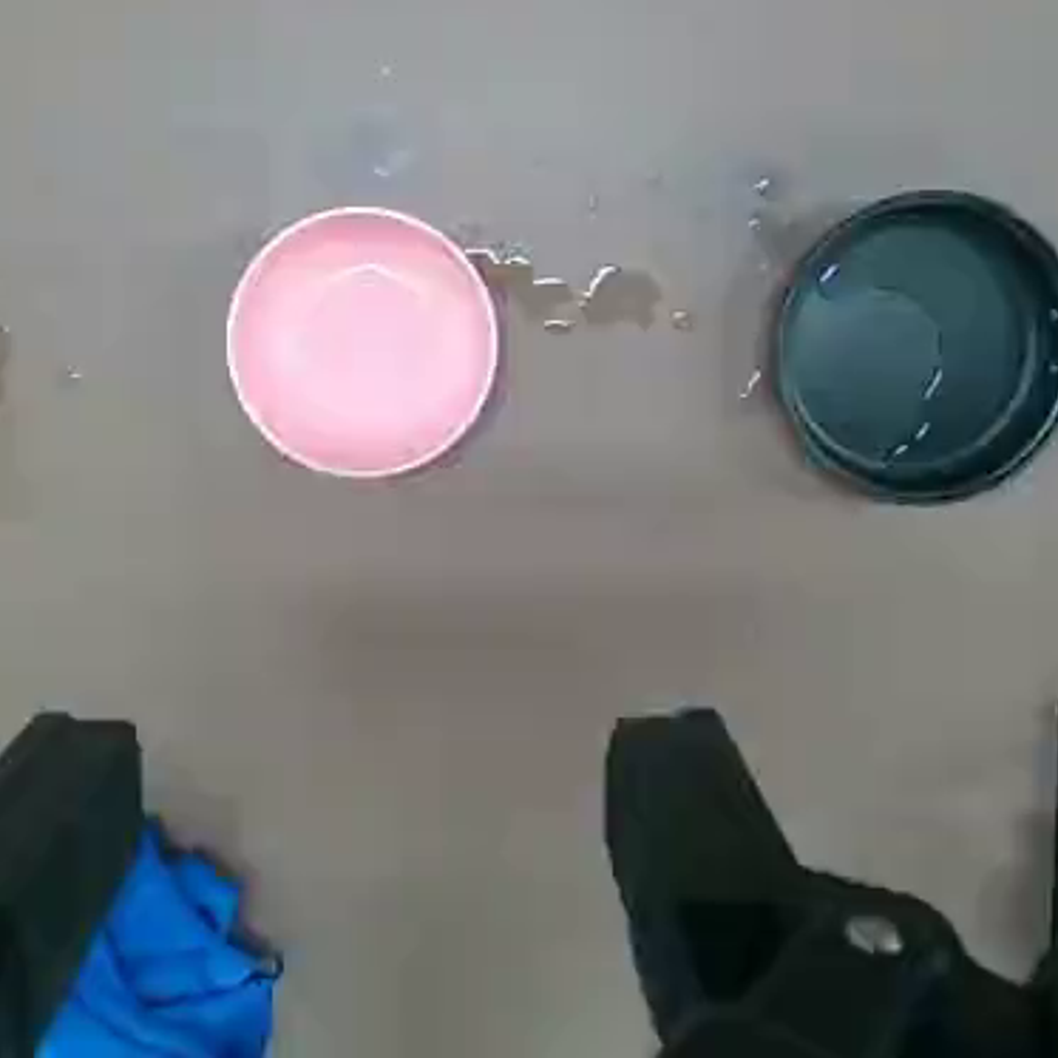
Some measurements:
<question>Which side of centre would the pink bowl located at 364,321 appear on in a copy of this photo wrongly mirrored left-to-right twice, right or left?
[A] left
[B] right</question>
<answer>A</answer>
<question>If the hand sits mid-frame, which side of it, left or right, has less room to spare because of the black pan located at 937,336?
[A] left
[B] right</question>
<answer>B</answer>
